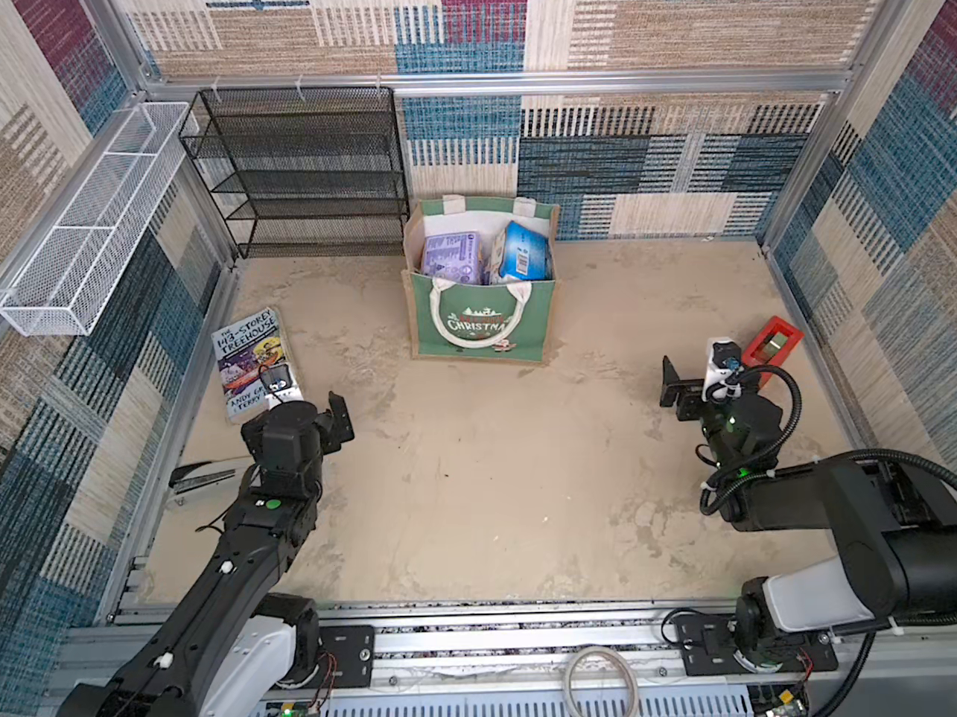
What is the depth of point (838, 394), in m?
1.042
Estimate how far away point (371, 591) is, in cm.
80.2
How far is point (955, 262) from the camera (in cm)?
77.9
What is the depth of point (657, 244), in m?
1.239
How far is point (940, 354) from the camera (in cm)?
81.3
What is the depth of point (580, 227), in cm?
124.9
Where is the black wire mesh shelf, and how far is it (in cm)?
(293, 170), 111.8 cm
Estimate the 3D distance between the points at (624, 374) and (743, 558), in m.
0.336
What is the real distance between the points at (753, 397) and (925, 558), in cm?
28.4
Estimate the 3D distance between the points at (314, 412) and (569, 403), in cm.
48.4
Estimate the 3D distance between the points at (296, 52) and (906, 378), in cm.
110.1
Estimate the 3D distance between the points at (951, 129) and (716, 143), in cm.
37.2
